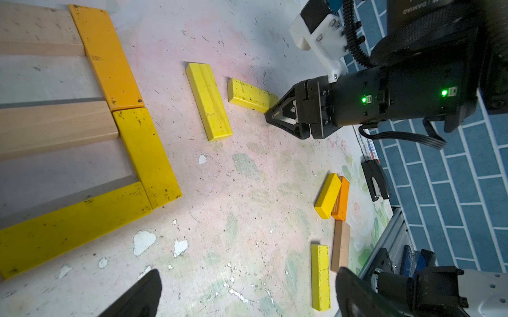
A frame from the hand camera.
Which side of the fingers is the yellow plank located at (x=41, y=230) on, and how far over in inches? Number only. Count right as positive.
-5.6
How far ahead of the fingertips is the yellow plank located at (x=41, y=230), measured along the gripper's pointing direction in inches? Number only.
1.2
